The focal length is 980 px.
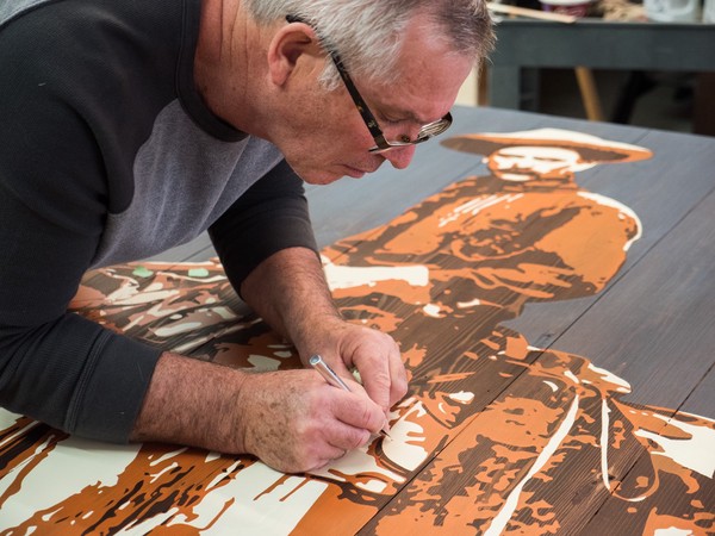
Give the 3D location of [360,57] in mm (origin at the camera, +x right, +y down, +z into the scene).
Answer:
(4, -249, 1164)

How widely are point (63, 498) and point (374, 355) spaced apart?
44cm

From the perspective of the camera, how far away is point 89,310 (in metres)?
1.61

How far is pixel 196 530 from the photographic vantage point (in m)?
1.13

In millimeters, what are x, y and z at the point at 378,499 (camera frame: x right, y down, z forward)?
(25, 276, 1174)

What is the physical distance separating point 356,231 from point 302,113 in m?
0.62

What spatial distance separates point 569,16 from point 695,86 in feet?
4.19

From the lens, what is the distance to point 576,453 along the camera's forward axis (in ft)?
4.07

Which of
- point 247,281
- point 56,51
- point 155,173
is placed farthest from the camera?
point 247,281

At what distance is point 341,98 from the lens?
3.99 feet

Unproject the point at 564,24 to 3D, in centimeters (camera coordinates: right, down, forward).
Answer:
(62, -73, 294)

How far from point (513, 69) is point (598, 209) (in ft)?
4.49

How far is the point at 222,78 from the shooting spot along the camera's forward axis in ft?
4.23

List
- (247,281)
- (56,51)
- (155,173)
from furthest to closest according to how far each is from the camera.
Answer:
(247,281) → (155,173) → (56,51)

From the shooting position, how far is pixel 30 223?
1.14m

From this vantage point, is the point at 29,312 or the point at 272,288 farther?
the point at 272,288

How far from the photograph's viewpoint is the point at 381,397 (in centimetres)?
131

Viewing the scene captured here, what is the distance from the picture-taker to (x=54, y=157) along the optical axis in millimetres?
1131

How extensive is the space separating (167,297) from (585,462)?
0.76m

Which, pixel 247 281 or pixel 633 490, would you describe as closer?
pixel 633 490

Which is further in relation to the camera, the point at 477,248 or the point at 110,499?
the point at 477,248

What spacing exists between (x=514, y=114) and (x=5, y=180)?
148 centimetres

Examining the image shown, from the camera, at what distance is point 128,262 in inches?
63.9
